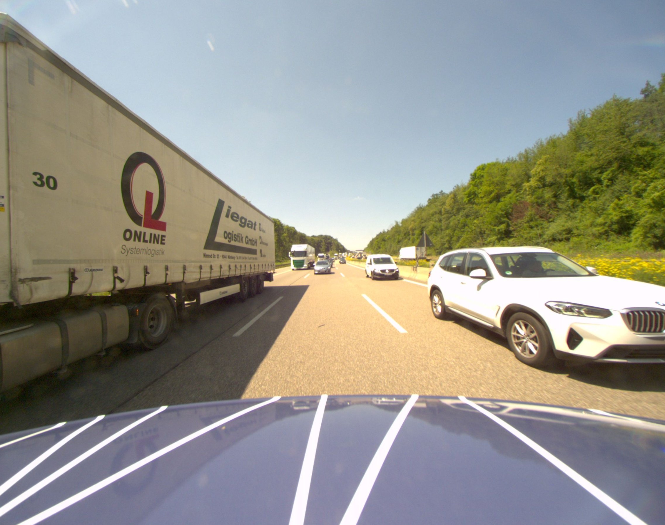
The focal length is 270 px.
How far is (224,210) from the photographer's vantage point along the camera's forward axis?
26.4 ft

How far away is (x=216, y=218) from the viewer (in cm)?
751

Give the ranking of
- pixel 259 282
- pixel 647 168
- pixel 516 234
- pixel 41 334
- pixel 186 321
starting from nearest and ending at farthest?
pixel 41 334 → pixel 186 321 → pixel 259 282 → pixel 647 168 → pixel 516 234

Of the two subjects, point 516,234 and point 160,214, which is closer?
point 160,214

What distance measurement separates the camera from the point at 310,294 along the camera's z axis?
42.2 ft

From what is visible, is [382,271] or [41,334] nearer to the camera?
[41,334]

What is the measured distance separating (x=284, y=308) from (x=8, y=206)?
24.0 feet

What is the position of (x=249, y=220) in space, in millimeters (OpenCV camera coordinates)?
(-3443, -1730, 10866)

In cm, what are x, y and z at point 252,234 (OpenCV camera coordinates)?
(-343, -117, 1120)

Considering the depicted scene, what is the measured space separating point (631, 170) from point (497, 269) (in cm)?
5437

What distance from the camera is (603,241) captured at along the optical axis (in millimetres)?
33602

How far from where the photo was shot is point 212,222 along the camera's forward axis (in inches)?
285

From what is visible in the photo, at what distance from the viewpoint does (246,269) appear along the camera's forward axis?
1023 centimetres

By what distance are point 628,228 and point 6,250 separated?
50063 millimetres

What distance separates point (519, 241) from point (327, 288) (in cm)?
4513

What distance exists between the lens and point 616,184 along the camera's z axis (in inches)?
1435

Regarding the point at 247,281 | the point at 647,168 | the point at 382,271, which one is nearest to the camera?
the point at 247,281

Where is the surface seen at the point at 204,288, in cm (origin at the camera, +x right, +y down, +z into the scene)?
(-388, 80, 793)

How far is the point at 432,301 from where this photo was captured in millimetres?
6773

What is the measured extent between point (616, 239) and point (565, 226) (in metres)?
8.70

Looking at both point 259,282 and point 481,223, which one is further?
point 481,223

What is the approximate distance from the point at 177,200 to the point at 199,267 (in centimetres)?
167

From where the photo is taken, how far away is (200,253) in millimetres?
6522
